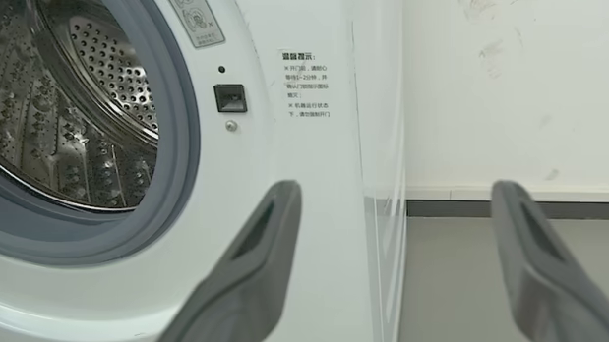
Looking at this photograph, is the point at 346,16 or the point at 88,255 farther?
the point at 88,255

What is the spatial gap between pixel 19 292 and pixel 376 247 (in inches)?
14.82

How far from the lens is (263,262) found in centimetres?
8.8

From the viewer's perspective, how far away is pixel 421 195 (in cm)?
102.7

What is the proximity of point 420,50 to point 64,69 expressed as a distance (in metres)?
0.615

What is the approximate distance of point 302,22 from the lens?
32.3cm

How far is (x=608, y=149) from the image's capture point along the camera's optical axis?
2.904 feet

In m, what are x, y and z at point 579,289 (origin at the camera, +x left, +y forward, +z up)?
(-0.046, 0.075, -0.020)

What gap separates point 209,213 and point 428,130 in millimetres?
638

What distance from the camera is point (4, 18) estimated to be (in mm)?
761

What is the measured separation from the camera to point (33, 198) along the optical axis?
1.941 ft

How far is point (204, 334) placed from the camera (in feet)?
0.250

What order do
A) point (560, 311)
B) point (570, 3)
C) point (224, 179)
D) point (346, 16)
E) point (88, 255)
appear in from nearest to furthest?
point (560, 311), point (346, 16), point (224, 179), point (88, 255), point (570, 3)

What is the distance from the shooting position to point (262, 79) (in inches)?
13.80

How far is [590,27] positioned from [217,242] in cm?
76.0

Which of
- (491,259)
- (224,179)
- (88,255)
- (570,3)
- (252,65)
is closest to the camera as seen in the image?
(252,65)

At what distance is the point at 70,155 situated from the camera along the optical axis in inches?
32.04

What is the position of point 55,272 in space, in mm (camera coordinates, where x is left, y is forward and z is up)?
(244, 527, -101)

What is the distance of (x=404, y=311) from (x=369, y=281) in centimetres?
44.2

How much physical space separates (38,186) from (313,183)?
15.09 inches

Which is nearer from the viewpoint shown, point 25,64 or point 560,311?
point 560,311

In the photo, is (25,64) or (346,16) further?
(25,64)

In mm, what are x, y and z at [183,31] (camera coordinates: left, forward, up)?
(86, 369, 101)
